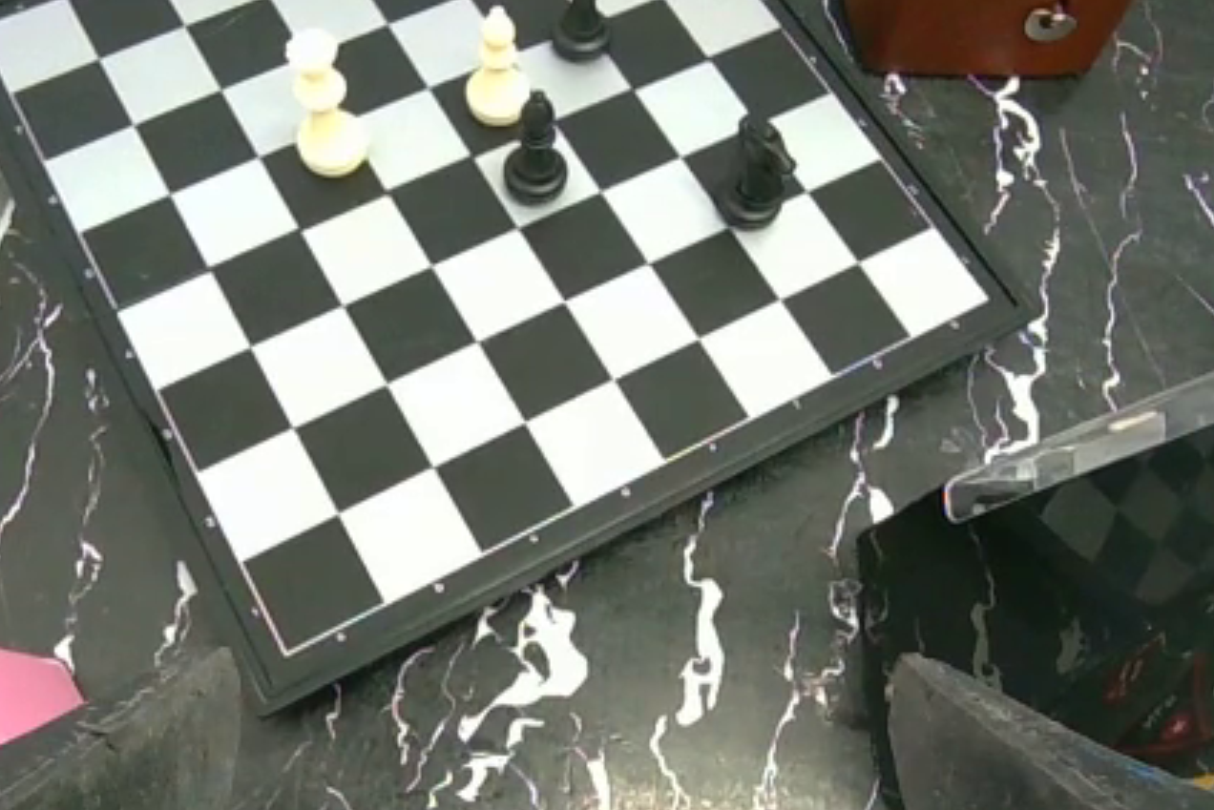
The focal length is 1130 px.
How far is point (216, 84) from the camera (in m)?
0.432
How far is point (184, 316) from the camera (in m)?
0.397
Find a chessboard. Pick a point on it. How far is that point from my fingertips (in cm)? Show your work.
Where the fingertips would meet: pixel (563, 684), depth ≈ 14.9 cm
Chessboard: pixel (459, 227), depth ≈ 41.5 cm
Ahead = object depth − fingertip depth = 41.5 − 14.9 = 26.6 cm
Right of the fingertips ≈ -4.2 cm
Down from the fingertips ≈ -13.7 cm
Total distance = √(ahead² + right² + down²) = √(26.6² + (-4.2)² + (-13.7)²) = 30.2 cm
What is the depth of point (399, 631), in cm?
36.4
